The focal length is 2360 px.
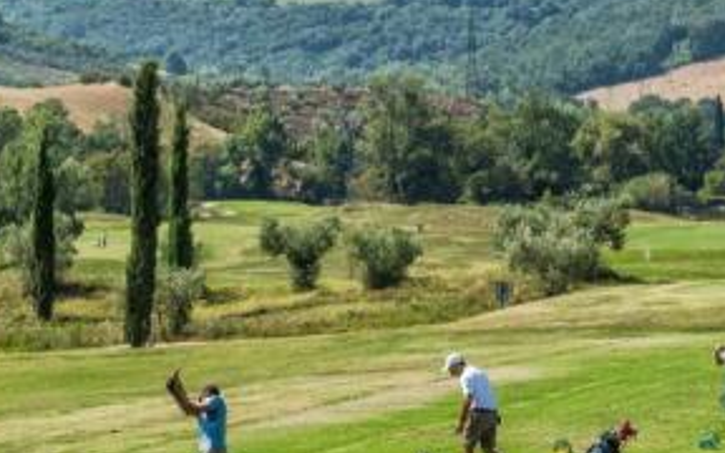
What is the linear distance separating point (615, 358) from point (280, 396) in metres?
8.68

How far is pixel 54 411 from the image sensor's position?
5518cm

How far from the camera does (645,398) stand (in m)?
49.3

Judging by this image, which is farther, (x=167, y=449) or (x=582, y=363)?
(x=582, y=363)

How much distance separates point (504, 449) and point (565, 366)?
14383 millimetres

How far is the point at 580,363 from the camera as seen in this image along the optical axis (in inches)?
2267

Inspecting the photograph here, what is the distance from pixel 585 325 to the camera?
72.7 m

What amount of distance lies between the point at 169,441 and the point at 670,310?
3195cm

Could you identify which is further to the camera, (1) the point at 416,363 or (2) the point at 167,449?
(1) the point at 416,363

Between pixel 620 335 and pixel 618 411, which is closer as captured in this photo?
pixel 618 411

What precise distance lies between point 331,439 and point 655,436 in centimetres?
640

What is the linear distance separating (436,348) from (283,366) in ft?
15.4

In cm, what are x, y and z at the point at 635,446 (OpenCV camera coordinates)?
(497, 401, 4283)

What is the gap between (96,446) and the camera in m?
47.1

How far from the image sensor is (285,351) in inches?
2681

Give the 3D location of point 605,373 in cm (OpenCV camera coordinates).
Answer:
(563, 342, 5462)

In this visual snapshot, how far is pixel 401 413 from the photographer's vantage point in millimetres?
49402

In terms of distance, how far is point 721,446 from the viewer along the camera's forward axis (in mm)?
42714

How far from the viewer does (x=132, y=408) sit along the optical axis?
54231 millimetres

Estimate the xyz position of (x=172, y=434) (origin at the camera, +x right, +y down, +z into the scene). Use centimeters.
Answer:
(-385, 422, 4827)

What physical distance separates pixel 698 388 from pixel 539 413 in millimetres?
4332

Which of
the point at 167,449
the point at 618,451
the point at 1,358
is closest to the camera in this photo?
the point at 618,451

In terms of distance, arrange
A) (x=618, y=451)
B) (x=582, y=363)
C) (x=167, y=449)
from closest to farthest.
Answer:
1. (x=618, y=451)
2. (x=167, y=449)
3. (x=582, y=363)
